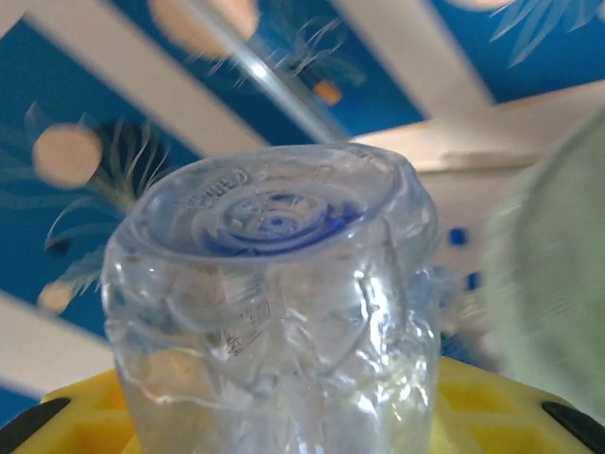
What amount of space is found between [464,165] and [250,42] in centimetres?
50.5

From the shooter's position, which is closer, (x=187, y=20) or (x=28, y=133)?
(x=28, y=133)

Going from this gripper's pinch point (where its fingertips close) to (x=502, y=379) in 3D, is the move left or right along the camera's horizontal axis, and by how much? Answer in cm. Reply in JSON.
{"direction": "right", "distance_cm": 3.8}

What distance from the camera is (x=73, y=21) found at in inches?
25.38

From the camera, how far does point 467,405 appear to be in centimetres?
7.3

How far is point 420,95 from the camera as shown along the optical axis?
2.120 feet

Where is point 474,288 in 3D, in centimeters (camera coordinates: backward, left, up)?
(-51.1, -24.0, -8.6)

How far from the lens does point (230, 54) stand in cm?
77.8

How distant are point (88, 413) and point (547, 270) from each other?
0.25 m

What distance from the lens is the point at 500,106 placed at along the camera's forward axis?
22.49 inches

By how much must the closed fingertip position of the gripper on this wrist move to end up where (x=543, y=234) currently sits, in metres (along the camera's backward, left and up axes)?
(-0.143, -0.155, 0.029)

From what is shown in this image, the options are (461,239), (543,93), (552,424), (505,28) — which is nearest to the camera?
(552,424)

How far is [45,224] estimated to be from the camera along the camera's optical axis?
0.65 metres

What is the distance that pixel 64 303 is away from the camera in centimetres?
66.9

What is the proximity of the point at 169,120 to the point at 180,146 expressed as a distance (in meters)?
0.05

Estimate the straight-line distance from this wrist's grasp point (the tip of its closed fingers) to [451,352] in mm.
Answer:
428

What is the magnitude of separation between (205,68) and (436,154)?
506 mm

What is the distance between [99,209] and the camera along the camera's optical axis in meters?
0.69

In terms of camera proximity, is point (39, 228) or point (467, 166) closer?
point (39, 228)

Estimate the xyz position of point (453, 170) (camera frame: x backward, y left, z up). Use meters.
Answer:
(-0.765, -0.316, 0.116)

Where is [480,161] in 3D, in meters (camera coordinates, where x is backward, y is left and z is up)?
(-0.705, -0.344, 0.125)

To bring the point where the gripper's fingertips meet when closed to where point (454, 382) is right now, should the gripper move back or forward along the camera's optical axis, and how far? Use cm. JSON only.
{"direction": "back", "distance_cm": 2.3}

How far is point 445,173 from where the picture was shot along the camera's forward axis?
2.548 ft

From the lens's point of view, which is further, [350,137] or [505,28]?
[350,137]

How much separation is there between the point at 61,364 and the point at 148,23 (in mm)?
657

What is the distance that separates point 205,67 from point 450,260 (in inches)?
23.79

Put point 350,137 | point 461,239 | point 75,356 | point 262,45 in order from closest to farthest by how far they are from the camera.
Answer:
point 461,239 < point 75,356 < point 262,45 < point 350,137
